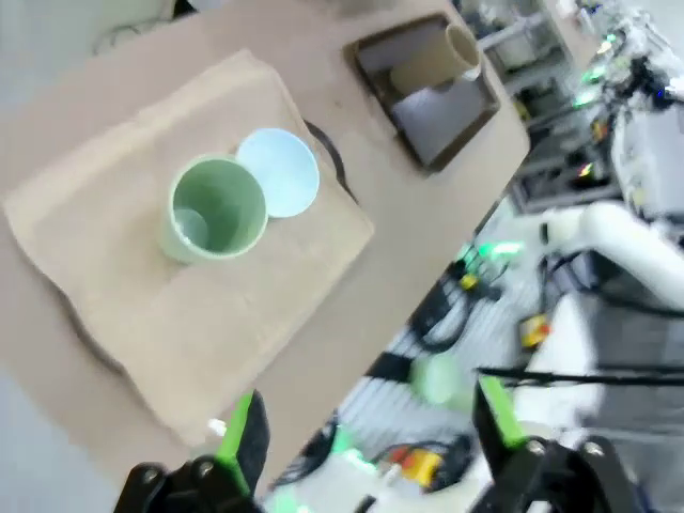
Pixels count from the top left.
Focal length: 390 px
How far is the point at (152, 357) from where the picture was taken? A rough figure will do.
0.41 metres
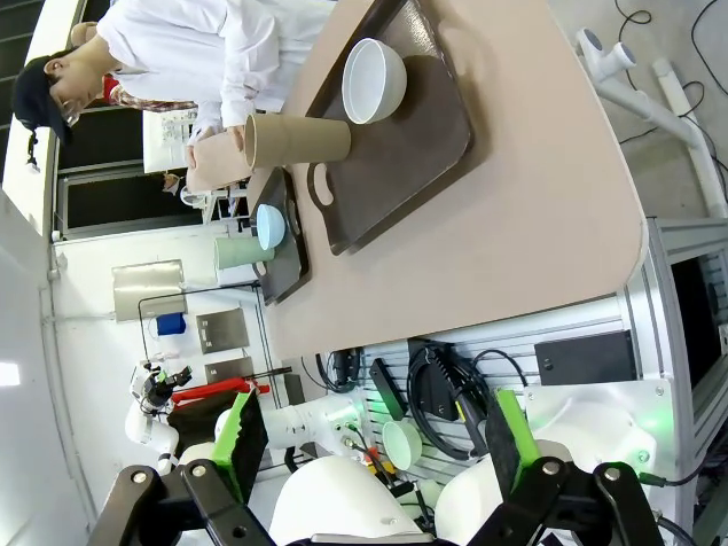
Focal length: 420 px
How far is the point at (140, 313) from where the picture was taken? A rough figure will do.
4.13 metres
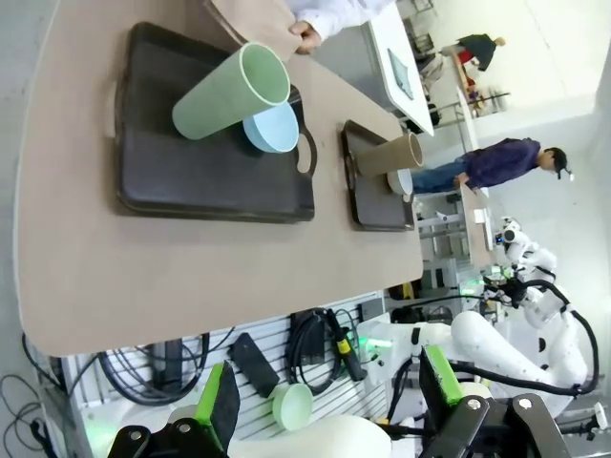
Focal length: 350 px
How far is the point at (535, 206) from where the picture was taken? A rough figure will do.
4.02 metres
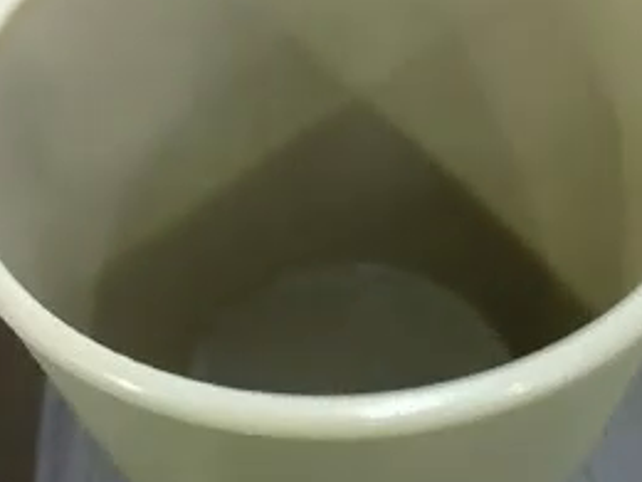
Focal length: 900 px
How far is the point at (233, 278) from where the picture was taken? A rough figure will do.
0.15 metres
